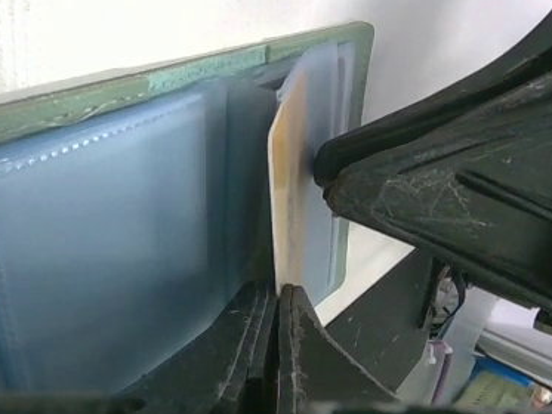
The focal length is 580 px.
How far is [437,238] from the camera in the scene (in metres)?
0.166

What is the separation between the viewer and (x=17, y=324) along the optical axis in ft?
0.352

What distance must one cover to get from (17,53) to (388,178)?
0.097m

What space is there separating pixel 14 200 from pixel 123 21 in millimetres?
40

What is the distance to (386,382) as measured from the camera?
398mm

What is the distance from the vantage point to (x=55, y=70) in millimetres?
104

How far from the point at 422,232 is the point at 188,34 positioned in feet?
0.277

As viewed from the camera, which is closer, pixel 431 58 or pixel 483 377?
pixel 431 58

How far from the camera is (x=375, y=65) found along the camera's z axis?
8.27 inches

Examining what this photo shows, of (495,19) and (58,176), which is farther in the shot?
(495,19)

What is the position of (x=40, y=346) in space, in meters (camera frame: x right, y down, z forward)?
(-0.046, 0.027, 0.113)

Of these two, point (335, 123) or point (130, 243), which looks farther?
point (335, 123)

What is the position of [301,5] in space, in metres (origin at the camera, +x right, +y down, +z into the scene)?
(0.007, -0.055, 0.159)

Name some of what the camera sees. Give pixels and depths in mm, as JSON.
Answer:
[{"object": "card", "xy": [290, 163], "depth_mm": 155}]

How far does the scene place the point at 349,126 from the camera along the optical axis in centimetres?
20.3

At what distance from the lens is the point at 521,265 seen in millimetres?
169

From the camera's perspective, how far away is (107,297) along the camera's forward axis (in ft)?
0.406

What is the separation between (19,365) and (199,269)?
0.050 metres
